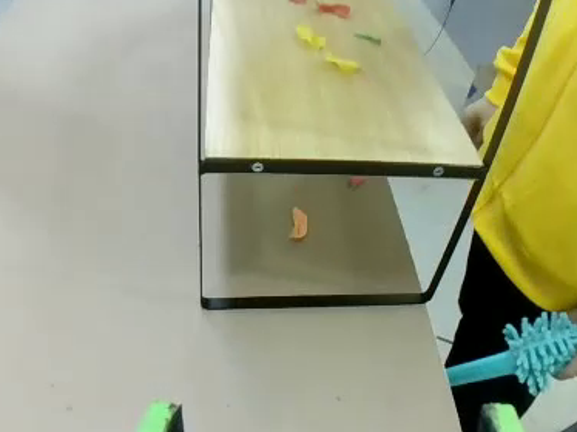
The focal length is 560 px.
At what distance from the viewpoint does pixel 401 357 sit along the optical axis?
450mm

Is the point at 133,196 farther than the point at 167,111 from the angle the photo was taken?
No

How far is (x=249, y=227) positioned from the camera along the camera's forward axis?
54.1 centimetres

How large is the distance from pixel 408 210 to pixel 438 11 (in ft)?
6.112

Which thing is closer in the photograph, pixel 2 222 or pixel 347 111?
pixel 347 111

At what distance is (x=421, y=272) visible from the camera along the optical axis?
5.406 feet

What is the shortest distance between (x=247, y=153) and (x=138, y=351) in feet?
0.623

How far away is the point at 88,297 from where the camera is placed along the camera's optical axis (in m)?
0.464

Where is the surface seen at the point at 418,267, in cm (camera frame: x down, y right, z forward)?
(15.6, 39.8, 166.6)

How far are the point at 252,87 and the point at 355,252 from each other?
19.5 cm

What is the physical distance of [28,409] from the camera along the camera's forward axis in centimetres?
38.1

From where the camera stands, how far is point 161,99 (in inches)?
27.16

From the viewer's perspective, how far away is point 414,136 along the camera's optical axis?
0.398m

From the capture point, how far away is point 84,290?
0.468 meters

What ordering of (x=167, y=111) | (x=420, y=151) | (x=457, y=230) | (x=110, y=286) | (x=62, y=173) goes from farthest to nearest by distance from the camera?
1. (x=167, y=111)
2. (x=62, y=173)
3. (x=110, y=286)
4. (x=457, y=230)
5. (x=420, y=151)

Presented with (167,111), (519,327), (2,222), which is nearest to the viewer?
(2,222)

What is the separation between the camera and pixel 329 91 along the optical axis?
42.8 cm

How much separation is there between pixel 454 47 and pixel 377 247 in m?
2.652

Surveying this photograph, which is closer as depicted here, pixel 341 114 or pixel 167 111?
pixel 341 114

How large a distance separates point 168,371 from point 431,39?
2808mm

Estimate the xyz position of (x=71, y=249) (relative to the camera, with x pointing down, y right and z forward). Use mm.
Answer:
(30, -205, 501)

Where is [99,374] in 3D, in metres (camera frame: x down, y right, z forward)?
(0.124, -0.150, 0.411)

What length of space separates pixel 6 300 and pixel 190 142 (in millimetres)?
276
